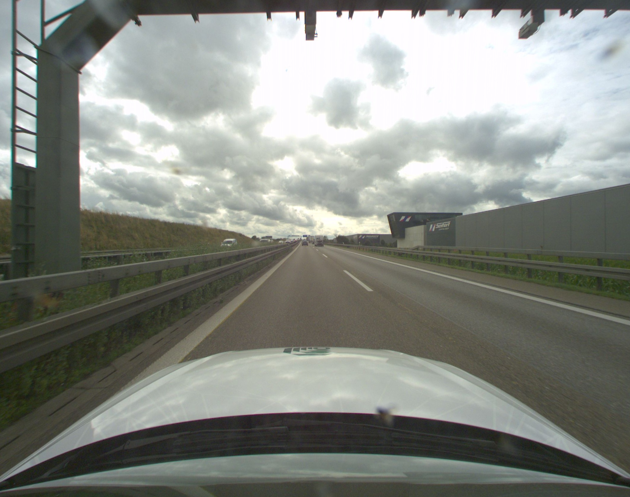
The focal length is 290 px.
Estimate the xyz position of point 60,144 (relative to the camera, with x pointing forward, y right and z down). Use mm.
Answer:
(4057, -3788, -1522)

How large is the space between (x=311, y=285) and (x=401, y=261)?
42.0 feet

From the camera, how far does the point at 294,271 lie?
1453 centimetres

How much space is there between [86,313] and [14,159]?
2.82 meters

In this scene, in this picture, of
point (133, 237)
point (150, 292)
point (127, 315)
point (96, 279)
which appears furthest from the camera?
point (133, 237)

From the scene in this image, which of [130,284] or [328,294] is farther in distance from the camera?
[328,294]

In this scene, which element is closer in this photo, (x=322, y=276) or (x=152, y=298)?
(x=152, y=298)

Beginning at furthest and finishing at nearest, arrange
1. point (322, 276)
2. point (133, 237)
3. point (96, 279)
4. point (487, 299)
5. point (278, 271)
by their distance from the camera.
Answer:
point (133, 237) > point (278, 271) > point (322, 276) > point (487, 299) > point (96, 279)

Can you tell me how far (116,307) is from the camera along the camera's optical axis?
374cm

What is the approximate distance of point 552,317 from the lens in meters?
5.72

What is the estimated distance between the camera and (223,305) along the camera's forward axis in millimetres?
6806

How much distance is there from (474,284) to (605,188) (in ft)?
238

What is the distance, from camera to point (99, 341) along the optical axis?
11.5ft

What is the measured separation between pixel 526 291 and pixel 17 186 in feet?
38.1

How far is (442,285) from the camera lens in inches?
379

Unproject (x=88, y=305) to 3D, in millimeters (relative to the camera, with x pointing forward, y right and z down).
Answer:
(3496, -2841, 699)

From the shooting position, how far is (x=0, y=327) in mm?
2509

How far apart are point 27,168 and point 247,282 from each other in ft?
23.0

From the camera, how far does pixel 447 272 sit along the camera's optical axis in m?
13.5

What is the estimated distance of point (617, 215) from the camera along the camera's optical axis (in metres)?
56.6

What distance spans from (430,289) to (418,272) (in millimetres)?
4827

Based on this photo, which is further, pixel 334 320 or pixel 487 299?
pixel 487 299

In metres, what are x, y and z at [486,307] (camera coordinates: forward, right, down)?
(6.59, 3.80, 1.28)
